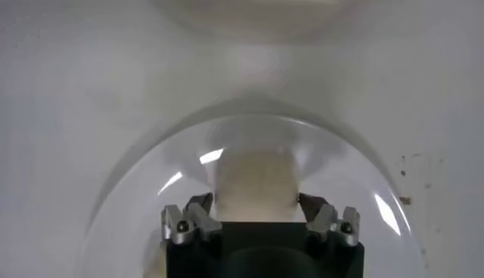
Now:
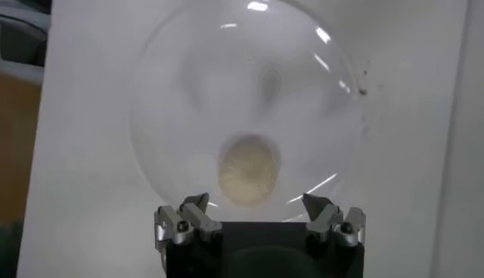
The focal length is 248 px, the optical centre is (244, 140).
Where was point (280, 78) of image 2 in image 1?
[291, 214]
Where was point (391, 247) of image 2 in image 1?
out of view
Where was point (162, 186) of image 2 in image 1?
out of view
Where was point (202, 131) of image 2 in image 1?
out of view
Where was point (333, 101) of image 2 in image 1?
[373, 233]
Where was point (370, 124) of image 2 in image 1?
[427, 246]
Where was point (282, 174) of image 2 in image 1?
out of view
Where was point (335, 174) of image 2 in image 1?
out of view
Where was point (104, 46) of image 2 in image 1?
[35, 222]
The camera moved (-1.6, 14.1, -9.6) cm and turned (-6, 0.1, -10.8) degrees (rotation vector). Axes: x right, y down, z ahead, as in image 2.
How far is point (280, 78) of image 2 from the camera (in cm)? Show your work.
Match in image 1: (291, 214)
Lens distortion: small
With the camera's turn undone = (291, 214) rotated by (6, -0.1, 10.8) degrees = (277, 194)
Parallax in y = 194 - 78 = 116 px
Pixels from centre = 194 - 140 = 54 px
Depth = (focal length · move down - pixels from centre · move ahead) / parallax = (248 · 14.1 - 54 · (-9.6)) / 116 = (3496.8 - (-518.4)) / 116 = 4015.2 / 116 = 34.6 cm
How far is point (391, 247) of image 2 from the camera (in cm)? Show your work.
Match in image 1: out of view, so can't triangulate
Estimated depth ≈ 37.4 cm
